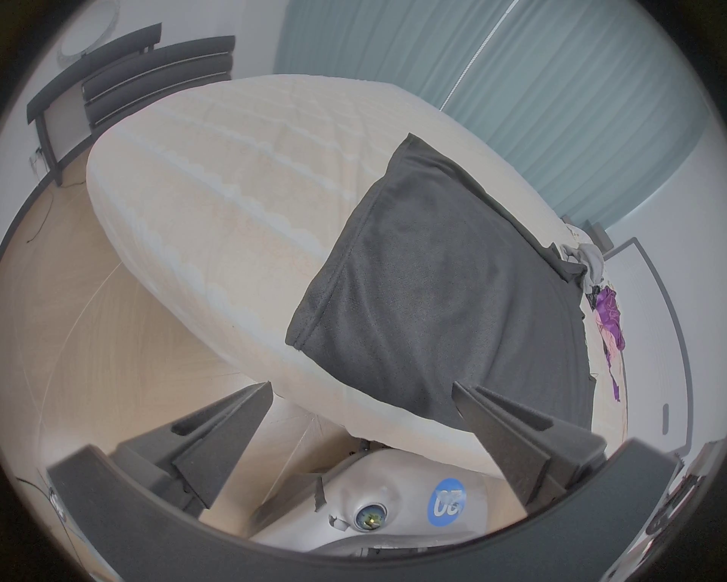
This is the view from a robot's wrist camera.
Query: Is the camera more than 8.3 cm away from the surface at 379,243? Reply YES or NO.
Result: YES
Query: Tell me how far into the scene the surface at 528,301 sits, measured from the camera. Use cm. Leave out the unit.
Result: 23.6
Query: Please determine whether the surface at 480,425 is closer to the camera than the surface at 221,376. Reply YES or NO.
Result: YES
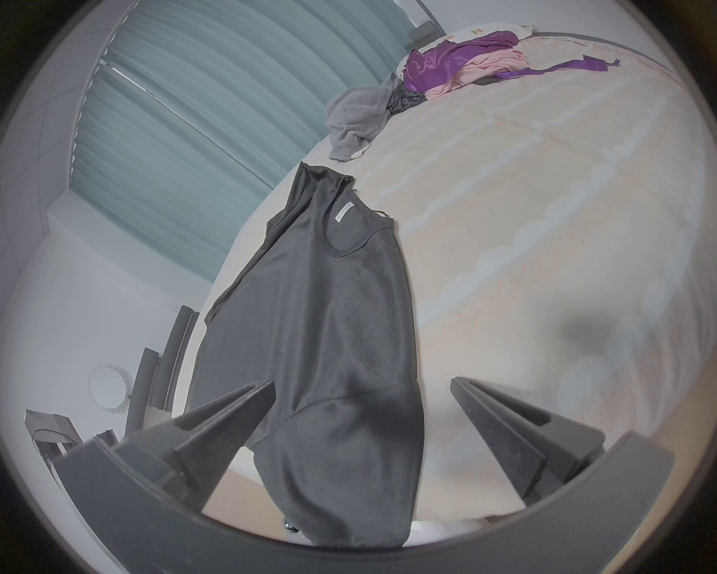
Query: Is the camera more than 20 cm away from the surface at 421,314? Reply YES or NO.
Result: NO
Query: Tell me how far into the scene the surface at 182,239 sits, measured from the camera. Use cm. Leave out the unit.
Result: 167.8
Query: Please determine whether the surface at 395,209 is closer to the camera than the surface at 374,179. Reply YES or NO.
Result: YES
